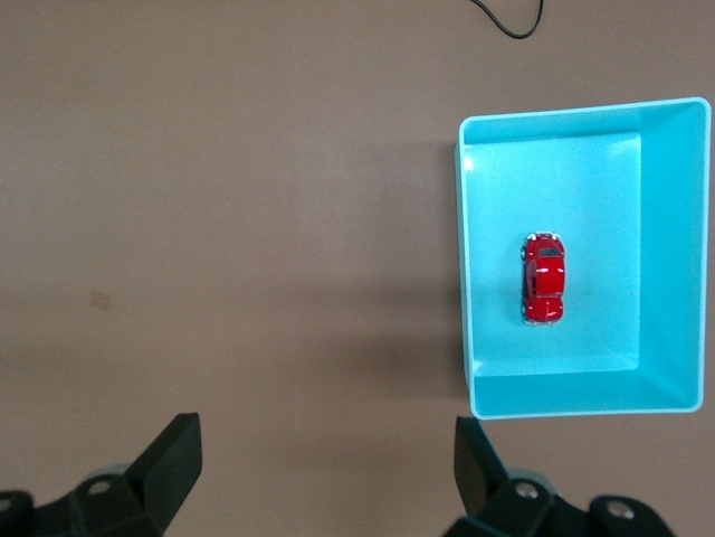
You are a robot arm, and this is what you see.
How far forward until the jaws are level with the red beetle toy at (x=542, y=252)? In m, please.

Something like 0.350m.

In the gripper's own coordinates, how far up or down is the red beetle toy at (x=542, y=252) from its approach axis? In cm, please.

It's 4.1cm up in the gripper's frame.

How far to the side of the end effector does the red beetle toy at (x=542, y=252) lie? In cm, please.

22.9cm to the right or so.

